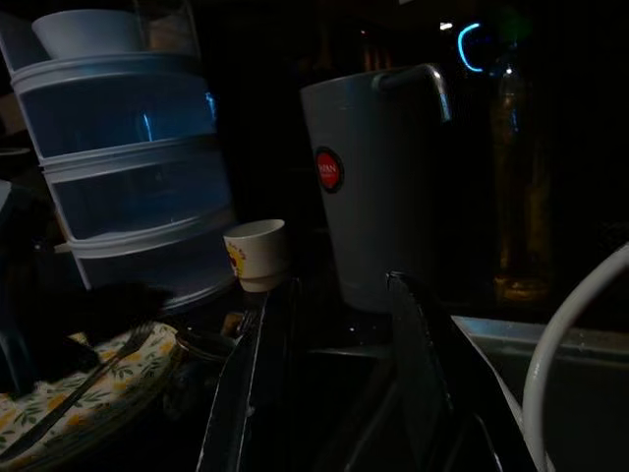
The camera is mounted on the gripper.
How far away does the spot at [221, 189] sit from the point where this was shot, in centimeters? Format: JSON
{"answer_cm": 55.3}

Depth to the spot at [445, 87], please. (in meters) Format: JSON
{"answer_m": 0.254}

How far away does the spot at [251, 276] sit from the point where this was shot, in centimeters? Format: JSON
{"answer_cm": 49.7}

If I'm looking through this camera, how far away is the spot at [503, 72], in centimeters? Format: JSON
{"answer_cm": 33.6}

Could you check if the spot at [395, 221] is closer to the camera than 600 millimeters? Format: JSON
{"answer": true}

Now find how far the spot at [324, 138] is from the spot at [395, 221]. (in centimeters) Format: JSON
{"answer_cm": 10.3}

